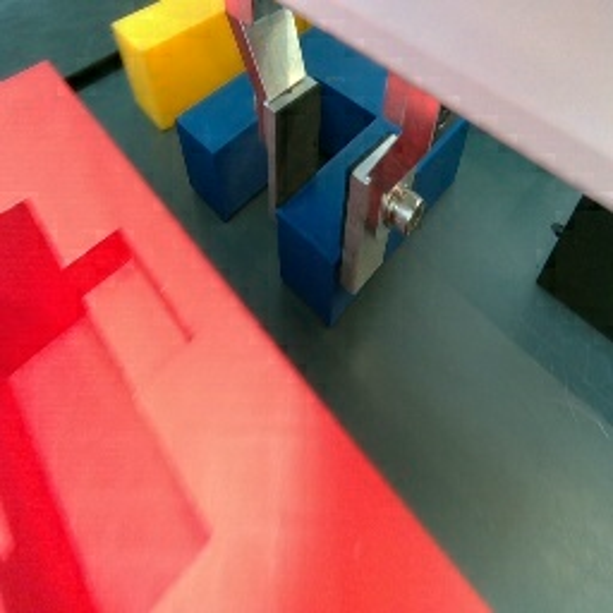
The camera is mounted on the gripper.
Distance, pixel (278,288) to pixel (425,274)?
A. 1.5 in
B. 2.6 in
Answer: B. 2.6 in
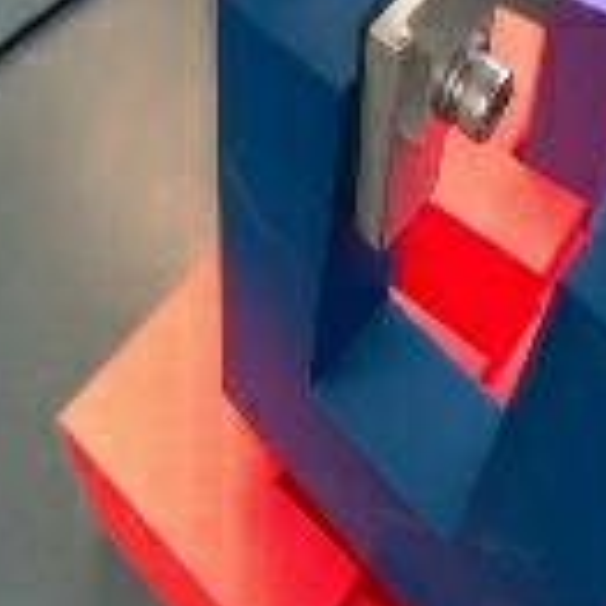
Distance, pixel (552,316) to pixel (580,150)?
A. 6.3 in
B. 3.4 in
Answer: A. 6.3 in
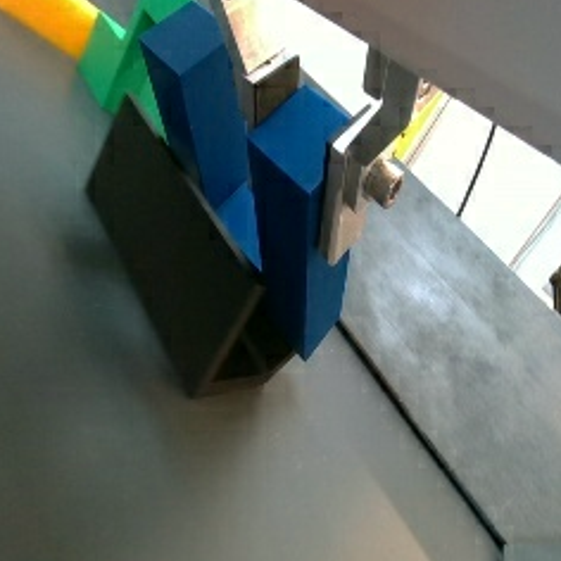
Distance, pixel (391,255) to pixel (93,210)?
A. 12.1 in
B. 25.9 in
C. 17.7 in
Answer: A. 12.1 in
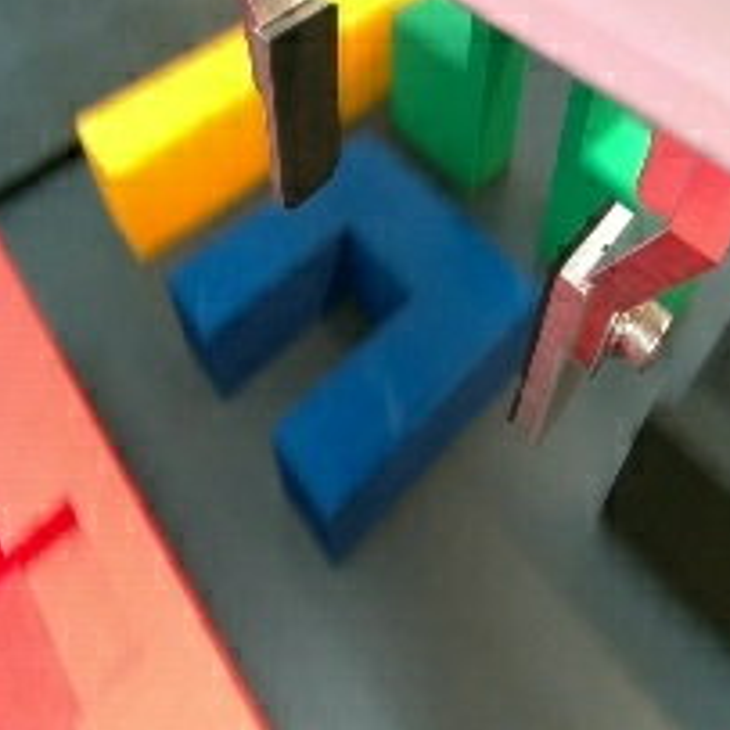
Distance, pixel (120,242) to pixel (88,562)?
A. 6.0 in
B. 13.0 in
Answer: A. 6.0 in
